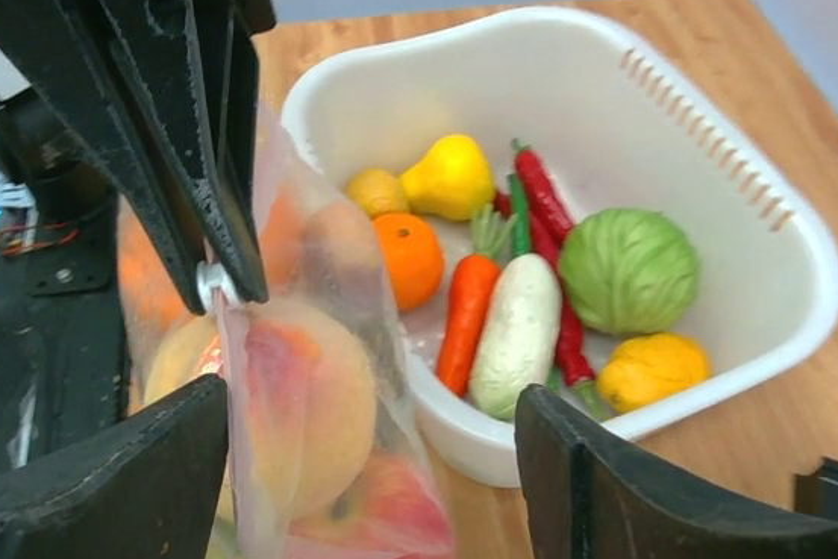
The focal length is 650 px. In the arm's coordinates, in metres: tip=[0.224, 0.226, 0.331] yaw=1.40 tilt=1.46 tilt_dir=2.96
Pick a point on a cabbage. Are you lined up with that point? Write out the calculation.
Cabbage: at (628, 255)
Going straight down, the gripper lands at: (369, 474)
Gap right in the picture ≈ 0.176 m
Gap up in the picture ≈ 0.218 m
Picture right, in the arm's axes = (cos(yaw), sin(yaw)) = (cos(1.40), sin(1.40)) = (0.170, 0.985)
Picture up, in the arm's axes = (-sin(yaw), cos(yaw)) = (-0.985, 0.170)
Move = gap right · picture right + gap up · picture up = 0.176 · (0.170, 0.985) + 0.218 · (-0.985, 0.170) = (-0.185, 0.210) m
New position = tip + move = (0.224, 0.226) + (-0.185, 0.210) = (0.039, 0.436) m
Length of the move = √((-0.185)² + 0.210²) = 0.280 m
Lined up (within 0.02 m)? 0.280 ≥ 0.02, so no
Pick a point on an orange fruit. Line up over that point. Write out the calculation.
Orange fruit: at (405, 235)
Going straight down, the gripper lands at: (369, 474)
Gap right in the picture ≈ 0.021 m
Gap up in the picture ≈ 0.252 m
Picture right, in the arm's axes = (cos(yaw), sin(yaw)) = (cos(1.40), sin(1.40)) = (0.170, 0.985)
Picture up, in the arm's axes = (-sin(yaw), cos(yaw)) = (-0.985, 0.170)
Move = gap right · picture right + gap up · picture up = 0.021 · (0.170, 0.985) + 0.252 · (-0.985, 0.170) = (-0.245, 0.064) m
New position = tip + move = (0.224, 0.226) + (-0.245, 0.064) = (-0.021, 0.290) m
Length of the move = √((-0.245)² + 0.064²) = 0.253 m
Lined up already (within 0.02 m)? 0.253 ≥ 0.02, so no
